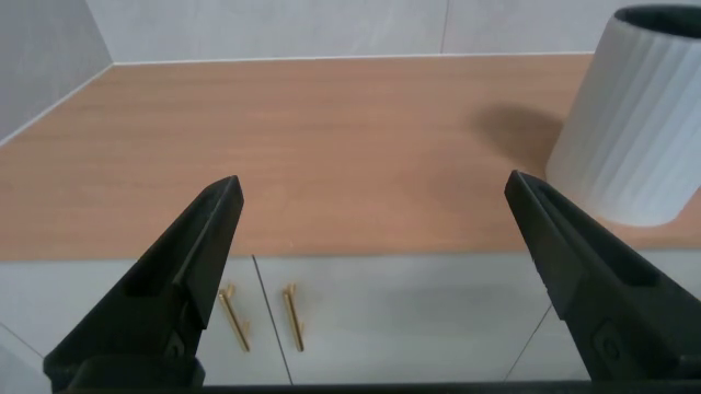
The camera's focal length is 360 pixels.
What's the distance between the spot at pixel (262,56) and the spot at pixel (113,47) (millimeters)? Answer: approx. 353 millimeters
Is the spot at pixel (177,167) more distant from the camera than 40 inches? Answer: no
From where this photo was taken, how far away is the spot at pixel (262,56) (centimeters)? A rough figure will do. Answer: approx. 87 centimeters
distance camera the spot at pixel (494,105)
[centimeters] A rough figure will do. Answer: approx. 66 centimeters
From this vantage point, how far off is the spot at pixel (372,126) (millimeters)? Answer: approx. 601 millimeters
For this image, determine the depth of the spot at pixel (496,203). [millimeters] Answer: approx. 441 millimeters
